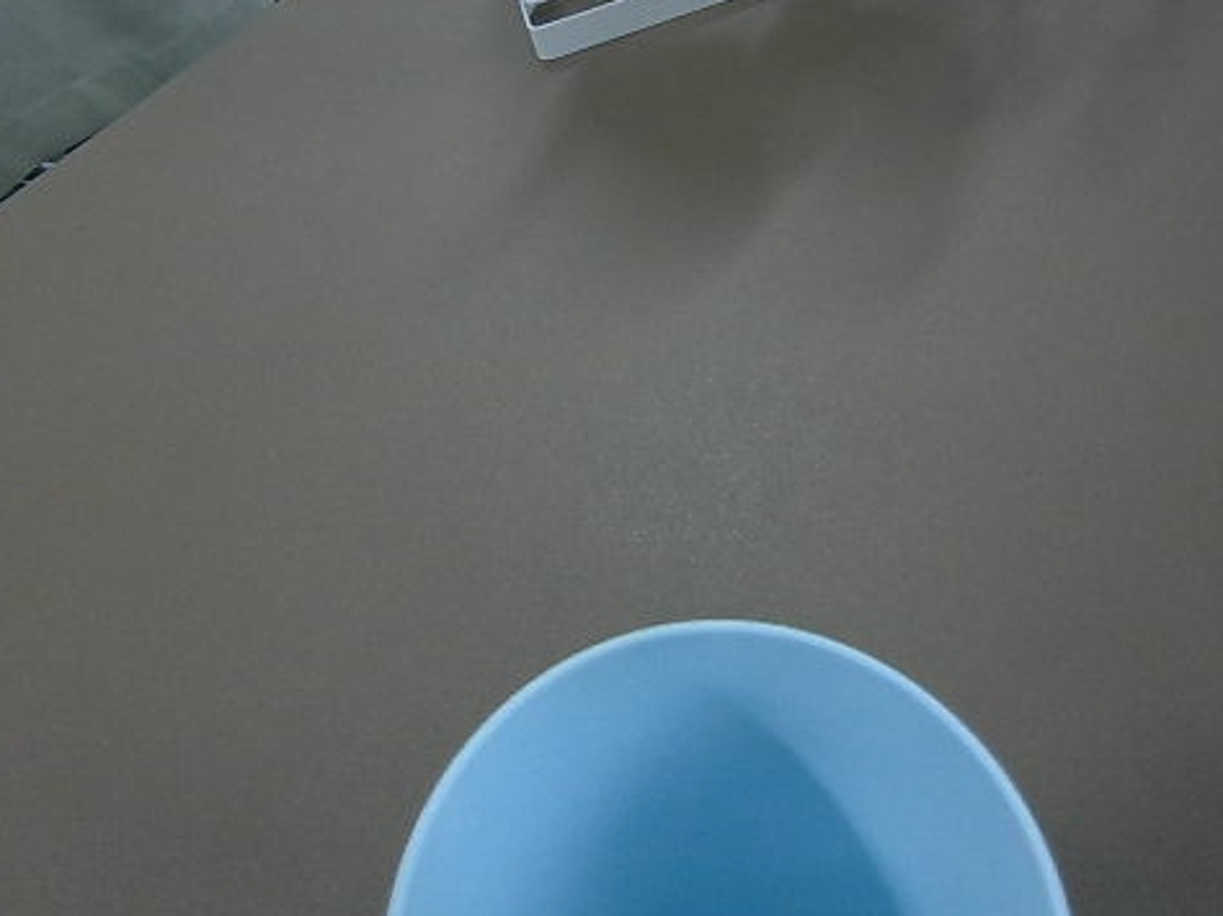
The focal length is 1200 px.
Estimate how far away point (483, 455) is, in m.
0.31
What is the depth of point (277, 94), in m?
0.48
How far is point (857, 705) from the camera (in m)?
0.15
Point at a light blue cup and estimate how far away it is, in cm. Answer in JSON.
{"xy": [703, 777], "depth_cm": 16.9}
